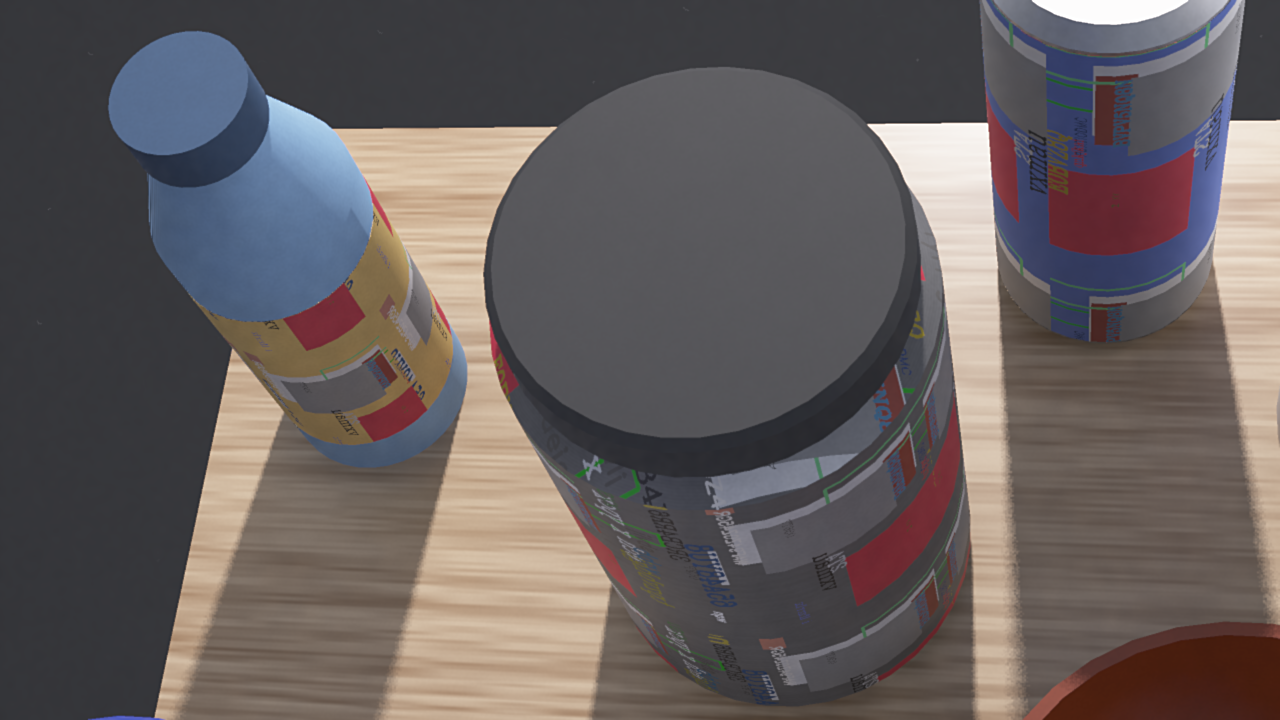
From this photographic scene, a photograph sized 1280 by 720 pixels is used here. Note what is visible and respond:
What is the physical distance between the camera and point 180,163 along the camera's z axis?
16.50 inches

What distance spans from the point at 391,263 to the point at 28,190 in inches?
45.73

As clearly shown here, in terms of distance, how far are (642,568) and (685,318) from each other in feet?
0.223

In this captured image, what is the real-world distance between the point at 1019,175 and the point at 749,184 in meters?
0.102

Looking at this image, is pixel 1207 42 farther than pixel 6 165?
No

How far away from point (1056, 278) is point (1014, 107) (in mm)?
66

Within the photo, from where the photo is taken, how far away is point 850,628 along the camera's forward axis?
17.40 inches

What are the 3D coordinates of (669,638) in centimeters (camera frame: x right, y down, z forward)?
(0.7, 6.2, 46.0)

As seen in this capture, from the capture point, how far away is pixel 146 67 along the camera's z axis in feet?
1.401

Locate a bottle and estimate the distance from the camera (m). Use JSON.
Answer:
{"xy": [288, 253], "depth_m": 0.446}

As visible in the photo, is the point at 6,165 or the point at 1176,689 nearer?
the point at 1176,689

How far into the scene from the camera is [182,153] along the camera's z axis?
416 millimetres

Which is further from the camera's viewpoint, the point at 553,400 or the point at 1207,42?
the point at 1207,42

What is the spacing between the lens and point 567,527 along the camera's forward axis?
518 millimetres

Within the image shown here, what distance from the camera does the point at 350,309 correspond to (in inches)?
18.54

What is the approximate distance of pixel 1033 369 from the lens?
1.684 feet

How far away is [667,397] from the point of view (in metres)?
0.362

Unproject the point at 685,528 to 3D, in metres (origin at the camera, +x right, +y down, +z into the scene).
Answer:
(0.008, 0.031, 0.382)
